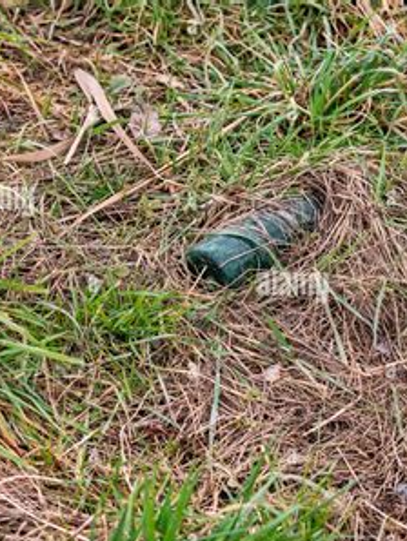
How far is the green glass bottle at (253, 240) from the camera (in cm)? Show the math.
Opposite edges: (189, 270), (321, 201)
Actual size ≈ 40.9 cm
Size in pixels = sqrt((321 - 189)^2 + (270 - 201)^2) = 149 px
Focal length ≈ 1260 px
Depth = focal length * actual size / size in pixels = 1260 * 40.9 / 149 = 345.9 cm
